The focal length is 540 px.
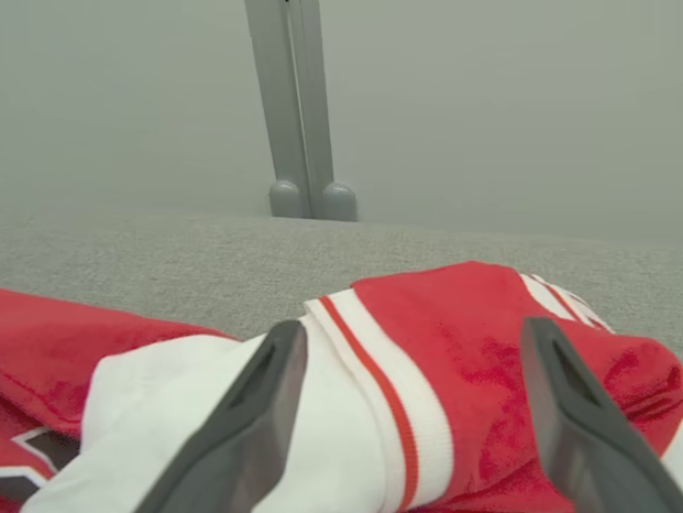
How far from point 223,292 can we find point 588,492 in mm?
228

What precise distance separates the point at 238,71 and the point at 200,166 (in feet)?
0.45

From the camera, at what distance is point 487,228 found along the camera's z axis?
0.63m

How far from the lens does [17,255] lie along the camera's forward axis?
32.4 cm

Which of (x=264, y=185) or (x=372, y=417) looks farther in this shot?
(x=264, y=185)

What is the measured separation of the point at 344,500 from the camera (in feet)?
0.46

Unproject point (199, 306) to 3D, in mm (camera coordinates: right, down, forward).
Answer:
(-68, 25, 269)

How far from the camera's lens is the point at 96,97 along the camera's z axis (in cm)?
66.2

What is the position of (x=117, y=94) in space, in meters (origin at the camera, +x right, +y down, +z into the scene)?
(-0.255, -0.184, 0.653)

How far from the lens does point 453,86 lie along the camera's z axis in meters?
0.56

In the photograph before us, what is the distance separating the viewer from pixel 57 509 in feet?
0.46

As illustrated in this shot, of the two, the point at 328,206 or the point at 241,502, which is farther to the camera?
the point at 328,206

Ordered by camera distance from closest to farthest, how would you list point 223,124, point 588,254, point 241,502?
point 241,502 < point 588,254 < point 223,124

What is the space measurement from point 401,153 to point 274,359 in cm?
53.9

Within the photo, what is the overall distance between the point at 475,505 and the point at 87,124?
675mm

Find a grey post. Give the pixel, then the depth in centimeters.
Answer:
[287, 62], 58.2 centimeters

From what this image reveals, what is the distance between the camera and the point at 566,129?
0.55m

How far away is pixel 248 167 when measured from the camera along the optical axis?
0.67 metres
